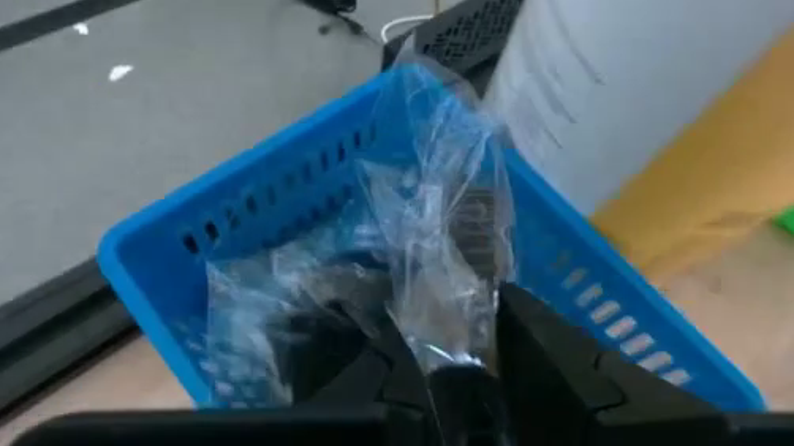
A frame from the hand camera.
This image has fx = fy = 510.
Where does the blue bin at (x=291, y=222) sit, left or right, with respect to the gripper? left
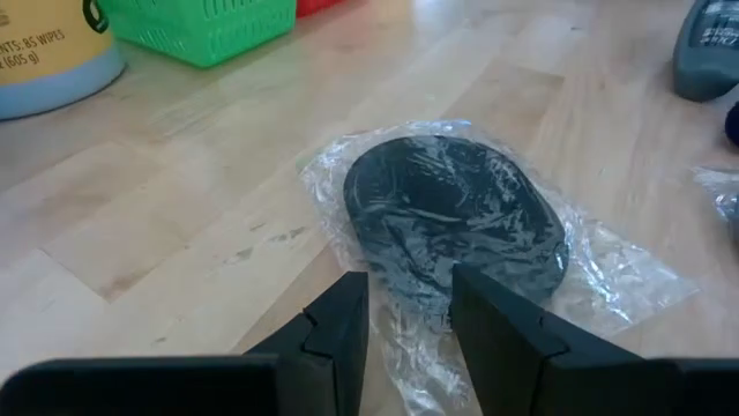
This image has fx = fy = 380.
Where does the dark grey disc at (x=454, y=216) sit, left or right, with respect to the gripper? right
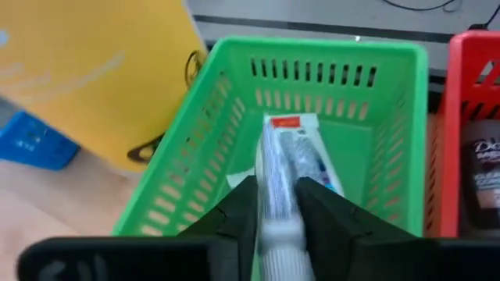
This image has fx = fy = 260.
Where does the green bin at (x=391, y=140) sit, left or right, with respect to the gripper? right
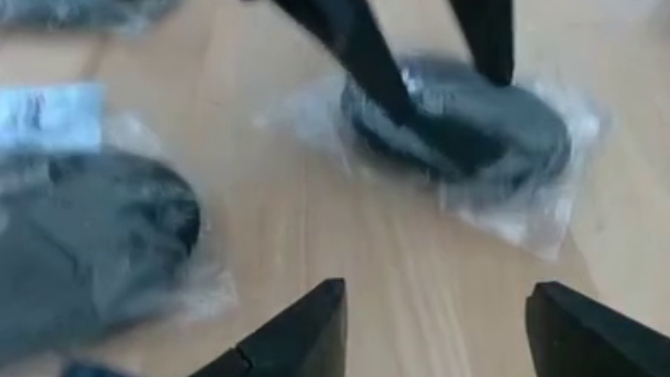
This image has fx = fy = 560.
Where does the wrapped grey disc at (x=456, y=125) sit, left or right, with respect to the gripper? right
